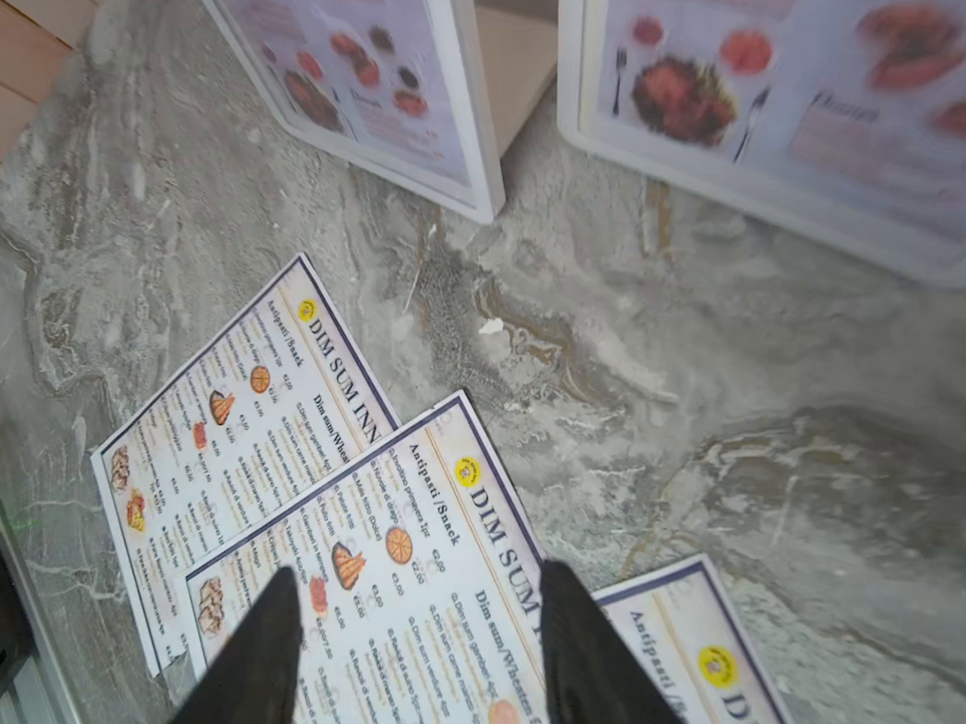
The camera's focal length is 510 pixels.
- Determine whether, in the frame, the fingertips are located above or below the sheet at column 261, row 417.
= below
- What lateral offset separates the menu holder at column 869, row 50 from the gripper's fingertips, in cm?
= right: 13.3
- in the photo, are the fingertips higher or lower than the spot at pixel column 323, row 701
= higher
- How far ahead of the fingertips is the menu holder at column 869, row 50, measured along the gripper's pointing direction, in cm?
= 10.7
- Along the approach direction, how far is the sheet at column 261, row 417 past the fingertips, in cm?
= 18.0
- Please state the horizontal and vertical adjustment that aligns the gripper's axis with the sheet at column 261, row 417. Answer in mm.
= left: 100; down: 103
